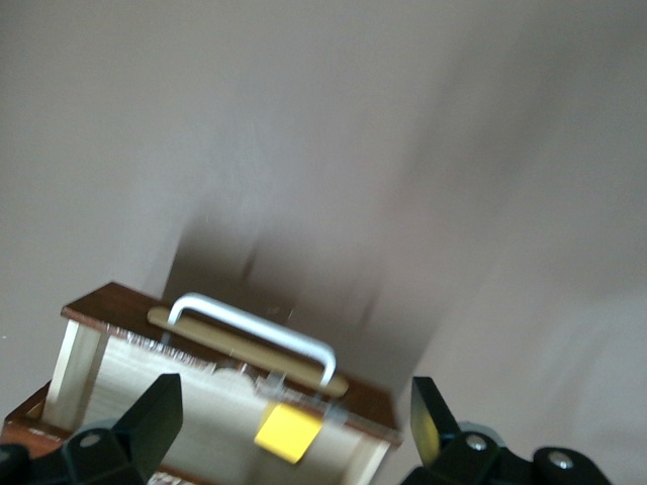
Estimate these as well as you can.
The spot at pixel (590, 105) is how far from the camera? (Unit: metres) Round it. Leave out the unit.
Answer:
0.45
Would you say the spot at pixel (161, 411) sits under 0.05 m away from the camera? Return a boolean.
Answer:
False
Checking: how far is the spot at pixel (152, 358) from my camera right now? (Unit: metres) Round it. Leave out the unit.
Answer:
0.41
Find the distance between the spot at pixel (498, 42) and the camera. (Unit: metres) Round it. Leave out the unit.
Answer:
0.43
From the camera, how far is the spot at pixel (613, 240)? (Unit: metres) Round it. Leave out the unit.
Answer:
0.48
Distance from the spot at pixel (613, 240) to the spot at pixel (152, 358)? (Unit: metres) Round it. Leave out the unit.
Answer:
0.56
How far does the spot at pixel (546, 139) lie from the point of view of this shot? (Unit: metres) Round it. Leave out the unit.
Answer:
0.46
